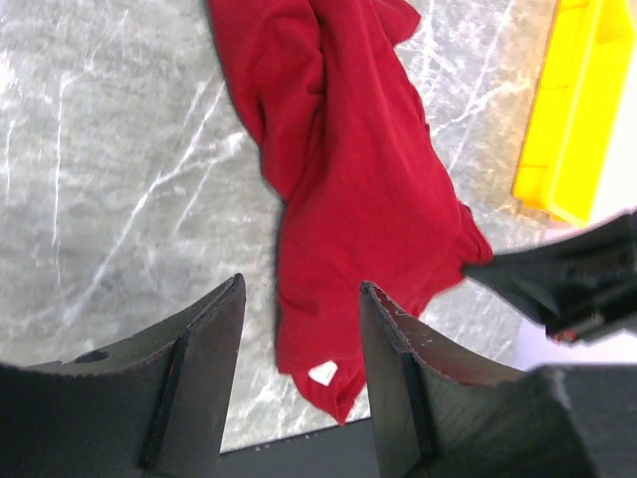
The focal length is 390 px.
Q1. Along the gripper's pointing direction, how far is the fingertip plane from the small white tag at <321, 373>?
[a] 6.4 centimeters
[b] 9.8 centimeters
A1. a

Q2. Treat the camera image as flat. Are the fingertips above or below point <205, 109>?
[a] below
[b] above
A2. a

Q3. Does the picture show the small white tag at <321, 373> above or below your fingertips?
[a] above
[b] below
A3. b

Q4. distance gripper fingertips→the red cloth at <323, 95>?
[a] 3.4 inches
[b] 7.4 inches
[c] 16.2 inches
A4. b

